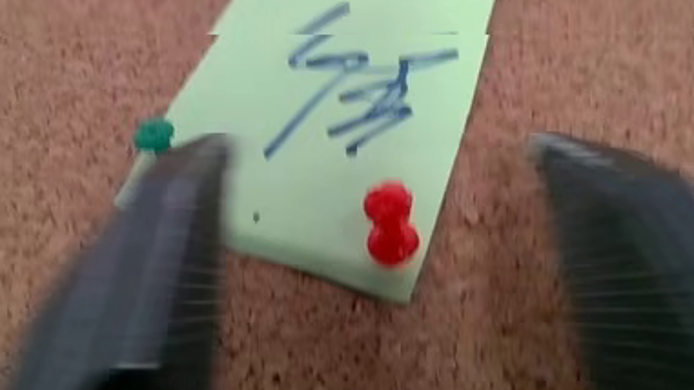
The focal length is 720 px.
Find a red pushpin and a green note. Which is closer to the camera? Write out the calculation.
Red pushpin: pixel (388, 223), depth ≈ 10.3 cm
Green note: pixel (359, 108), depth ≈ 12.8 cm
Comparison: 10.3 < 12.8
Closer: red pushpin
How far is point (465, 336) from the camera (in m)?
0.101
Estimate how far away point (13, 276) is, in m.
0.115
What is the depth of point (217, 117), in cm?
13.0
